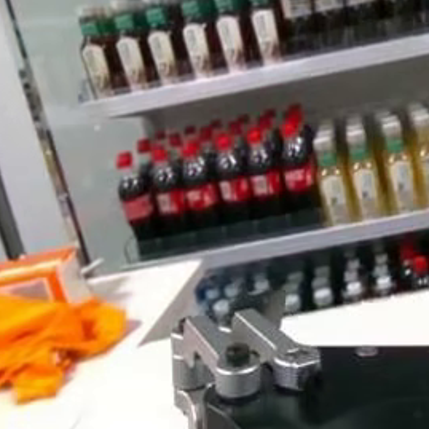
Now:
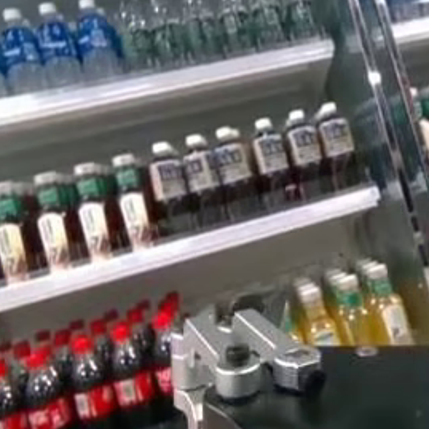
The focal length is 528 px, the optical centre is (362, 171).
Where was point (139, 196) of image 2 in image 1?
[269, 13]
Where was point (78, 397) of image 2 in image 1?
[222, 184]
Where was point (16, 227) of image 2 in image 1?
[166, 35]
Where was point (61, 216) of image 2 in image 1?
[202, 27]
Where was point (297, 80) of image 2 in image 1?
out of view
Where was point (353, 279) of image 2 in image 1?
out of view
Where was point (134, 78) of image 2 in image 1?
out of view
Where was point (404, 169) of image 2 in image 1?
out of view
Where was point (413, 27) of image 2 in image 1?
out of view
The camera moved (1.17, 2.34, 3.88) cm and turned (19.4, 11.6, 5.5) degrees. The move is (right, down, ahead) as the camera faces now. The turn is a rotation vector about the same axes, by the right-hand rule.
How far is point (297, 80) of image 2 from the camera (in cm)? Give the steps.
Match in image 1: out of view, so can't triangulate
Depth by eye ≈ 120.5 cm
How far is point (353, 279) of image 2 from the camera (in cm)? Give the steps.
Match in image 1: out of view, so can't triangulate
Depth by eye ≈ 106.3 cm
